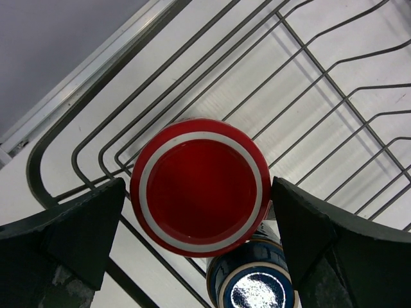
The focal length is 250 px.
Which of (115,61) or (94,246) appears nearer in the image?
(94,246)

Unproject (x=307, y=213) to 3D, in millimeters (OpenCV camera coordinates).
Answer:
(40, 23, 101)

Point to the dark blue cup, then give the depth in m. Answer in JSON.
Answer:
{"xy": [254, 288], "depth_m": 0.152}

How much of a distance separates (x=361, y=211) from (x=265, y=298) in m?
0.17

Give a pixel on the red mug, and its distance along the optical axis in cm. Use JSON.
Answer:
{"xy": [200, 180], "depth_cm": 14.6}

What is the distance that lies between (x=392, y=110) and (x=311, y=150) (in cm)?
9.3

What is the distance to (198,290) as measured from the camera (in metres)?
0.26

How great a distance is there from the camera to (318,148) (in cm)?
25.2

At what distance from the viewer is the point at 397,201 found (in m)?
0.26

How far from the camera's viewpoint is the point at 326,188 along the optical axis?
0.26m

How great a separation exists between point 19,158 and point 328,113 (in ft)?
1.01

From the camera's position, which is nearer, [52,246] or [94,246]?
[52,246]

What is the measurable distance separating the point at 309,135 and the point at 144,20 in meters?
0.20

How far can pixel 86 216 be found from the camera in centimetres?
10.7

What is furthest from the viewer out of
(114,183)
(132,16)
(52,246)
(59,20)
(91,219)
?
(132,16)

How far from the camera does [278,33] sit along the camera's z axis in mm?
240

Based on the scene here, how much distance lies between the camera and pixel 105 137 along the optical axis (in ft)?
0.79

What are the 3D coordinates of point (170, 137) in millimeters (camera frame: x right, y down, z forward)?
(-22, -10, 140)

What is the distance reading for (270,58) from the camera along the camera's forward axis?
0.24 m
